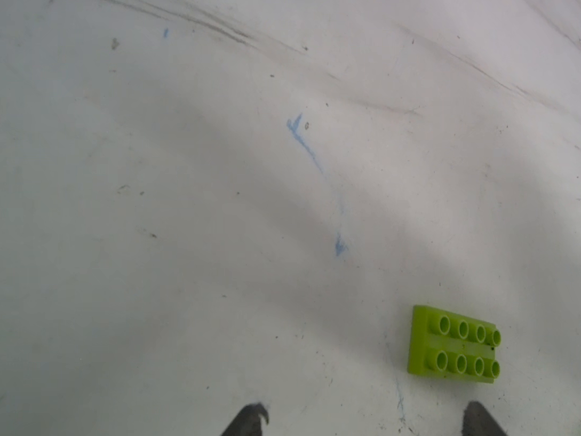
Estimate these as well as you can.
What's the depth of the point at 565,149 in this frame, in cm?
Around 32.1 cm.

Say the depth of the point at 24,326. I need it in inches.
Approximately 4.1 in.

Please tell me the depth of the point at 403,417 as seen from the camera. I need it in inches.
Estimated at 6.7 in.

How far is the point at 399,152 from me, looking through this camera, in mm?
Looks like 190 mm.

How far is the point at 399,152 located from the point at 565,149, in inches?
Close to 9.9 in.

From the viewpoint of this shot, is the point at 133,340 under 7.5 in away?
Yep.

